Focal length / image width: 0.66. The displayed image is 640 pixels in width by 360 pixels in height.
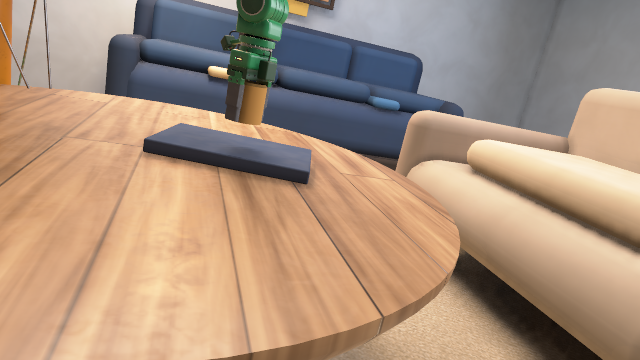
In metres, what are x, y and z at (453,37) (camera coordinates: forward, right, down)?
(4.278, 1.346, -1.437)

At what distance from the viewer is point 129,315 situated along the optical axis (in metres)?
0.348

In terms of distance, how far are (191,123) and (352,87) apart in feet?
6.358

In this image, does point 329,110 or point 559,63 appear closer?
point 329,110

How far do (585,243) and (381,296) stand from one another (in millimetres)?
811

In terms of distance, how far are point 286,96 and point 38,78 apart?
217.1cm

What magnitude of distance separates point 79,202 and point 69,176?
0.101 m

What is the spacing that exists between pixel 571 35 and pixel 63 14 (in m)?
4.658

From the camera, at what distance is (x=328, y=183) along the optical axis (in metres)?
0.869

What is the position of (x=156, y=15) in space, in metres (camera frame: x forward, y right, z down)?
(3.008, -1.160, -1.167)

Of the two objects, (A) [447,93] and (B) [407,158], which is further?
(A) [447,93]

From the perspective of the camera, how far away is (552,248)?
3.490 feet

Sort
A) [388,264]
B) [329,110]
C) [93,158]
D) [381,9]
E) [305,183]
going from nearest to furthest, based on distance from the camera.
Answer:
[388,264]
[93,158]
[305,183]
[329,110]
[381,9]

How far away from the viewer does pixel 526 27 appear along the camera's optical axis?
4.466 metres

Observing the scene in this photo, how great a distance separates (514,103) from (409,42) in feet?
4.864

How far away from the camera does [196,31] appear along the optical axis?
3.097m

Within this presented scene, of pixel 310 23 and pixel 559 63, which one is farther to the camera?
pixel 559 63

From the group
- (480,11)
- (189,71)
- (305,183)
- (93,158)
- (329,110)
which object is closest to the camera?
(93,158)

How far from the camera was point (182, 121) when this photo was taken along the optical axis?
1169 mm

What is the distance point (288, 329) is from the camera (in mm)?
375

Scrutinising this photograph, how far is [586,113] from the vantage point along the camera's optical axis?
1.877 metres

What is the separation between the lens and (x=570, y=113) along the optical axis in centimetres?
418.9

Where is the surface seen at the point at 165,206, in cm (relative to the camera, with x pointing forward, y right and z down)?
(57.9, -21.1, 3.6)
